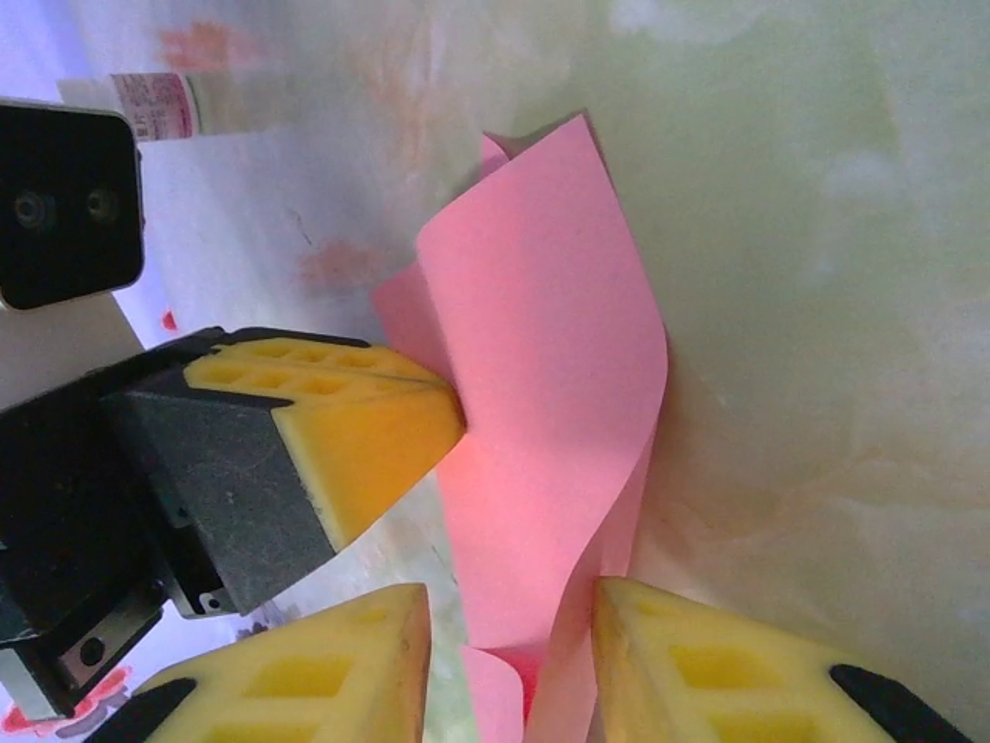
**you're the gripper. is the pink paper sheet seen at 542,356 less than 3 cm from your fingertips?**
No

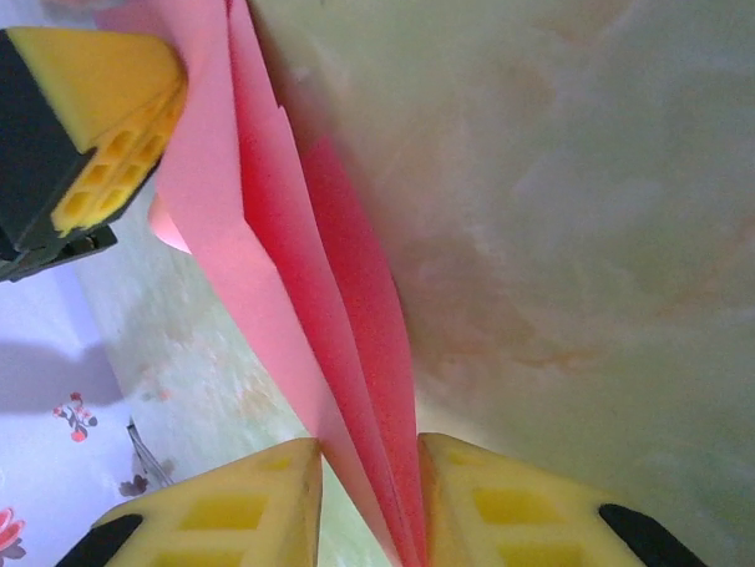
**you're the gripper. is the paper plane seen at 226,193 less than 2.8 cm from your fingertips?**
No

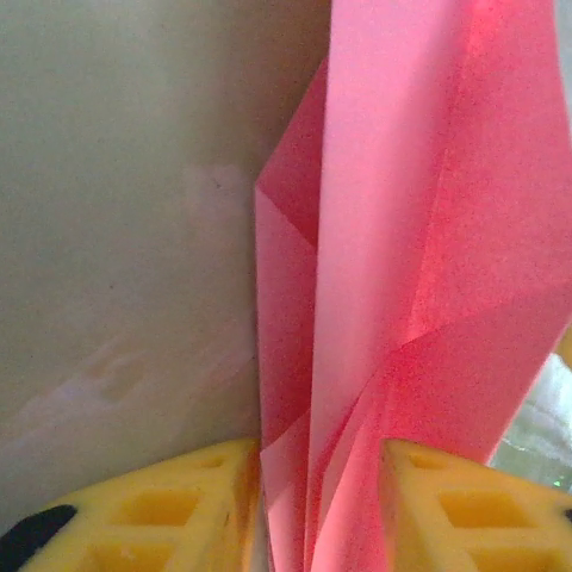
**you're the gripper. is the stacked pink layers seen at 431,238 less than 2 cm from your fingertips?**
No

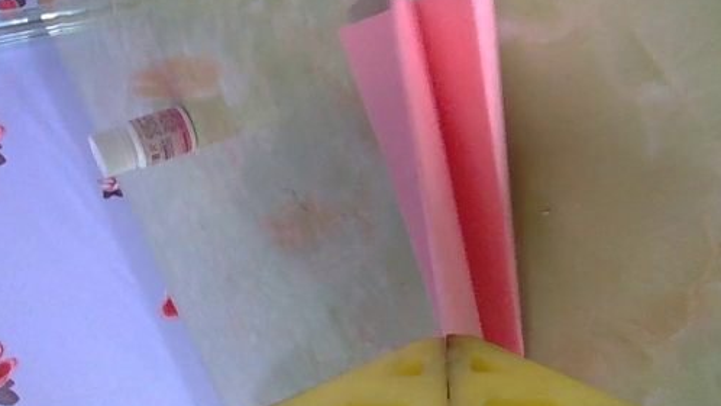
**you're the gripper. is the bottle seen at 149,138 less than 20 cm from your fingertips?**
No

